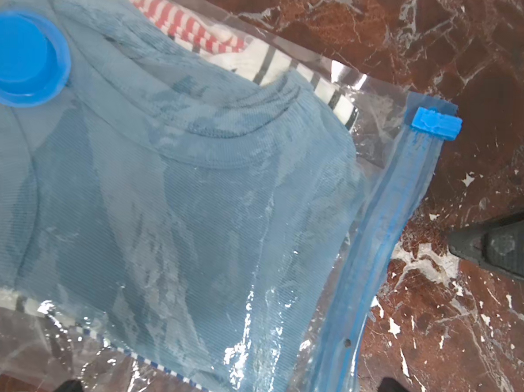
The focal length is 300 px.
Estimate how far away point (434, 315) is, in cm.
23.5
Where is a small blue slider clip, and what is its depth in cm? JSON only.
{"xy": [436, 123], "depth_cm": 20.7}
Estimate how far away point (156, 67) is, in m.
0.196
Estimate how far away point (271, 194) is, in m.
0.195
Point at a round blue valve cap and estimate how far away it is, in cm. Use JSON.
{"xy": [16, 60], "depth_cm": 15.7}
